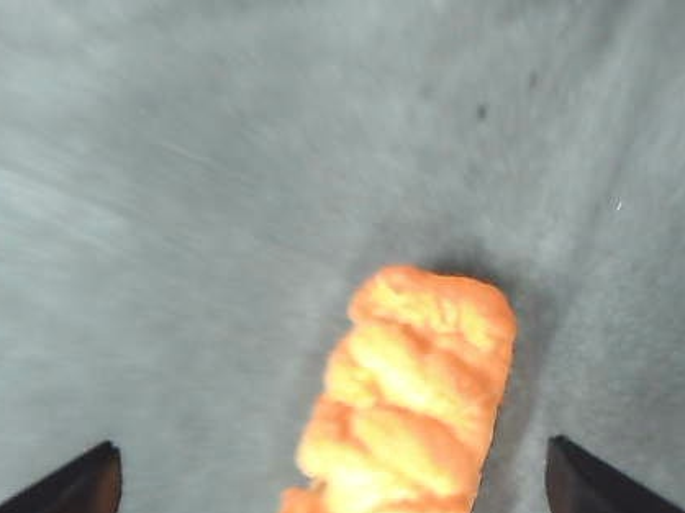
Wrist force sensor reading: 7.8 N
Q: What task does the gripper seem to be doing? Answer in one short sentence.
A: It seems to be reaching for the lumpy item to pick it up.
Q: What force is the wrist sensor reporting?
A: 7.8 N
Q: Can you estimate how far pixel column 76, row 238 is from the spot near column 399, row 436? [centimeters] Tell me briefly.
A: Close to 18.1 centimetres.
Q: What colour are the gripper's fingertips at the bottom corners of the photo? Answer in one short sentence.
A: The fingertips are black.
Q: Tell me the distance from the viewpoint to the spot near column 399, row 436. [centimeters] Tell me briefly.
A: Looks like 21.7 centimetres.
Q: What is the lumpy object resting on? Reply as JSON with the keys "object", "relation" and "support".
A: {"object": "lumpy object", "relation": "on", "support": "grey surface"}
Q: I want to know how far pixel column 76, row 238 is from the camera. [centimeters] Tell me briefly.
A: 32.3 centimetres.
